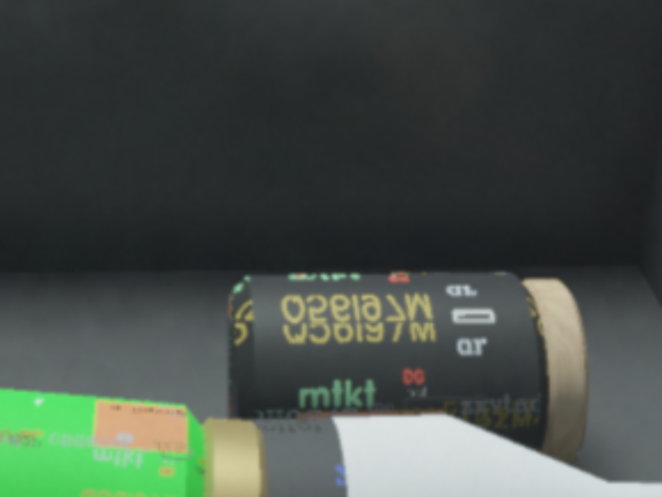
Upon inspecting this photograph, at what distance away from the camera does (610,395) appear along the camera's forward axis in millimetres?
618

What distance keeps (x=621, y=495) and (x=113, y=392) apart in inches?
9.36

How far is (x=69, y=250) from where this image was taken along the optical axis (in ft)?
2.194

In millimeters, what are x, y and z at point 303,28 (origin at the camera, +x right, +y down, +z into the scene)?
(-12, -98, 622)

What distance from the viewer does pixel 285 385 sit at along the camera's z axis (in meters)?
0.509

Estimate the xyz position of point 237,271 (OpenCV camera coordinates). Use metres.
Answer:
(-0.045, 0.011, 0.684)

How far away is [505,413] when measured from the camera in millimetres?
520

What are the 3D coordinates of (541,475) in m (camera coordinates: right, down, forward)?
(0.063, 0.068, 0.433)

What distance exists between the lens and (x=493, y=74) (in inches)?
25.40

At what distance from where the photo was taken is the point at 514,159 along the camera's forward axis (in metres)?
0.670

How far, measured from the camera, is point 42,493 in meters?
0.330

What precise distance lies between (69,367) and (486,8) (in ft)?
0.794

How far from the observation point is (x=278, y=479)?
16.16 inches

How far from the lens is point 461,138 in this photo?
661 mm
